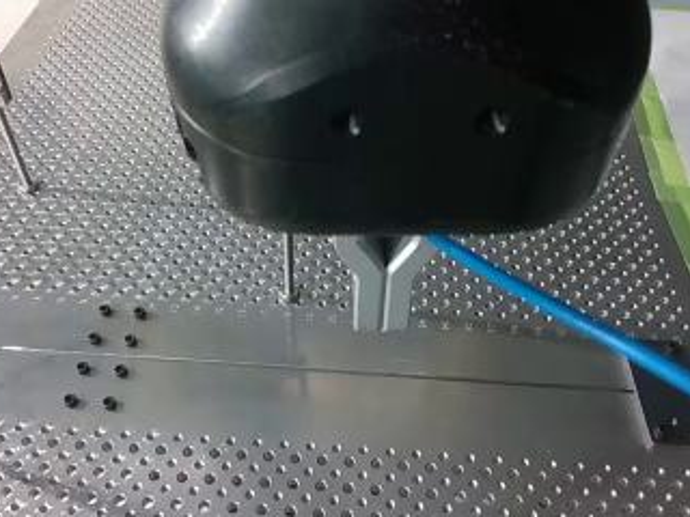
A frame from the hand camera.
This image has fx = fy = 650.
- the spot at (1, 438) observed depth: 19.0 in.
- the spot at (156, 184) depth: 27.2 in.
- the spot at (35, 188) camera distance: 26.6 in.
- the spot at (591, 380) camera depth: 21.3 in.
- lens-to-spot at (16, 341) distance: 21.5 in.
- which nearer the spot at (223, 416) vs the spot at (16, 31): The spot at (223, 416).
